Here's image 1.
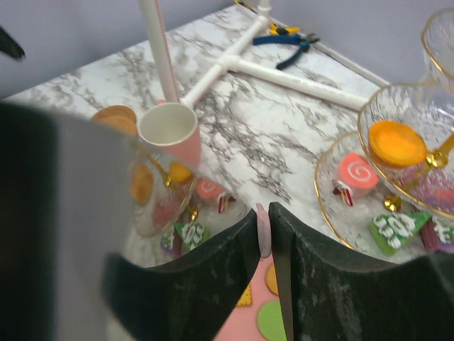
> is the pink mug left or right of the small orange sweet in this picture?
left
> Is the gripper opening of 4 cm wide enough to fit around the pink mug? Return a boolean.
false
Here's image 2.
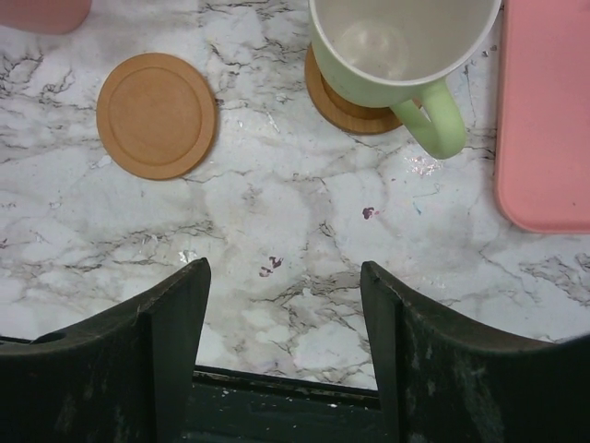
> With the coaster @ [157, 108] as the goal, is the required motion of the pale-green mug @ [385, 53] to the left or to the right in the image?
left
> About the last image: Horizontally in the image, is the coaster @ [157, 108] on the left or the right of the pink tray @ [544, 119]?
left
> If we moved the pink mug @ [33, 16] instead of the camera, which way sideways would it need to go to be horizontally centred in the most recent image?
right
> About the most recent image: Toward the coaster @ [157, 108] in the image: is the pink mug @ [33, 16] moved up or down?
down
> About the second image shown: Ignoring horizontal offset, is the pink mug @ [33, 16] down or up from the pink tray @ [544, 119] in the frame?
up
